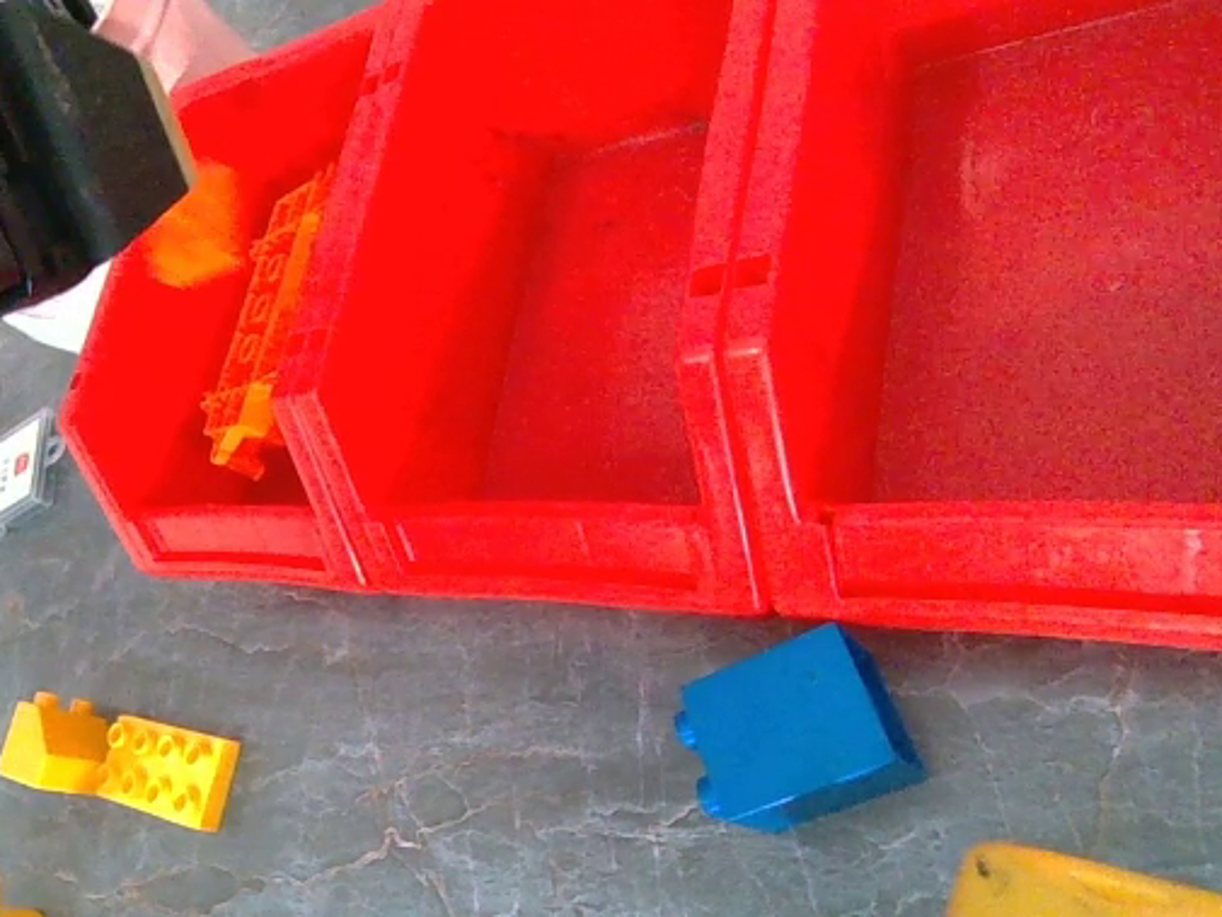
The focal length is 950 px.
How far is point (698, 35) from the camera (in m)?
0.27
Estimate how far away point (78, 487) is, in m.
0.46
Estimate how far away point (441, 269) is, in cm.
29.1
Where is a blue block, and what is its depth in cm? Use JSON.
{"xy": [797, 736], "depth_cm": 19.8}
